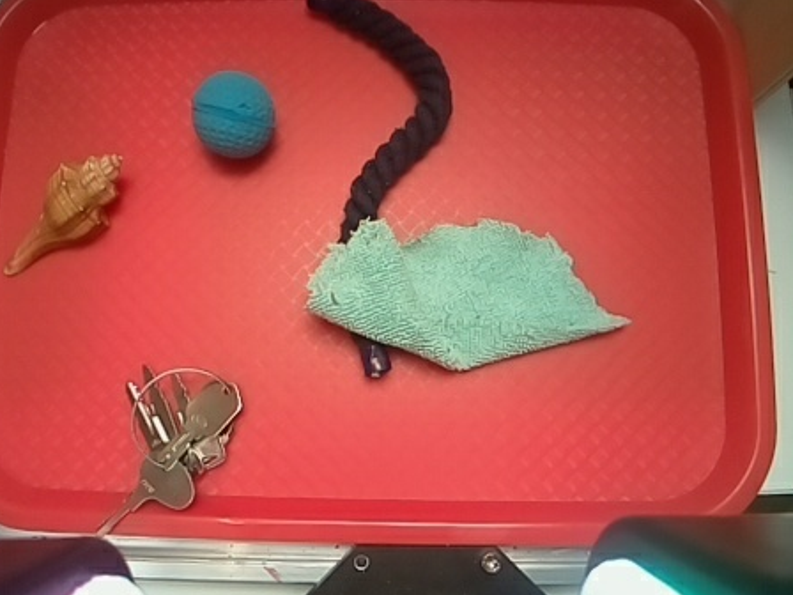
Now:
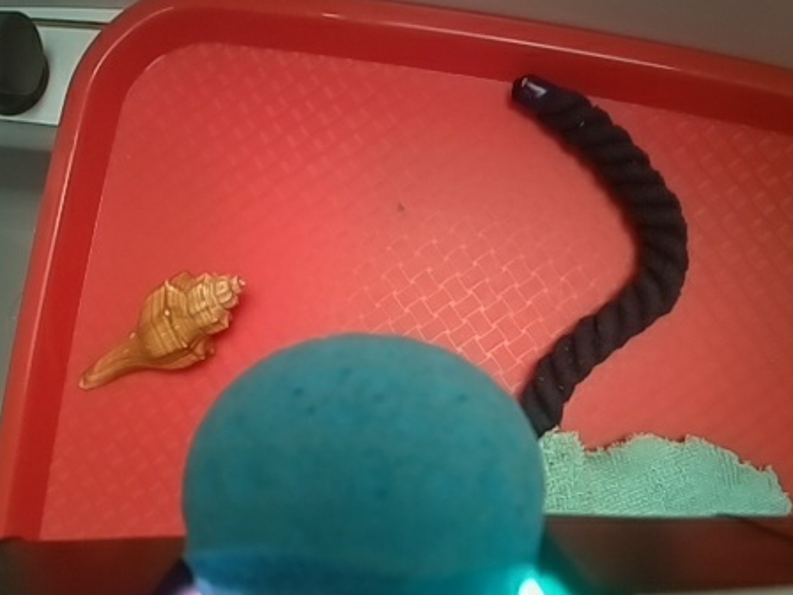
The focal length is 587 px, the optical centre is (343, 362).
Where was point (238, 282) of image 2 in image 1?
[117, 157]
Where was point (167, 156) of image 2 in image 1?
[56, 91]
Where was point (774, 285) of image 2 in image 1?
[526, 106]
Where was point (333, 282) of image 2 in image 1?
[194, 158]
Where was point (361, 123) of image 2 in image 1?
[200, 44]
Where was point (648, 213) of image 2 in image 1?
[416, 64]
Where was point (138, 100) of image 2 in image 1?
[30, 56]
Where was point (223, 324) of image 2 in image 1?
[111, 194]
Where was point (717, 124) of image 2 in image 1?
[463, 3]
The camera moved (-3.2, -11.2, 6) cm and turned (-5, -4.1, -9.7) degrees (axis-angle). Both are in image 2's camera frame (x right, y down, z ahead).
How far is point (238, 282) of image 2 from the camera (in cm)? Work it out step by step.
Match in image 1: (117, 157)
Lens distortion: small
With the camera's turn undone = (117, 157) rotated by (5, 4.1, 9.7) degrees = (199, 71)
Shift in y = 71 - 282 = -211 px
Pixels from centre = 71 - 362 = -291 px
Depth = (focal length · move down - pixels from centre · move ahead) / shift = (587 · (-11.2) - (-291) · 6) / (-211) = (-6574.4 - (-1746)) / (-211) = -4828.4 / (-211) = 22.9 cm
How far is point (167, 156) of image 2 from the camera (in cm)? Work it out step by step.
Match in image 1: (56, 91)
Lens distortion: too large to triangulate
Estimated depth ≈ 24.9 cm
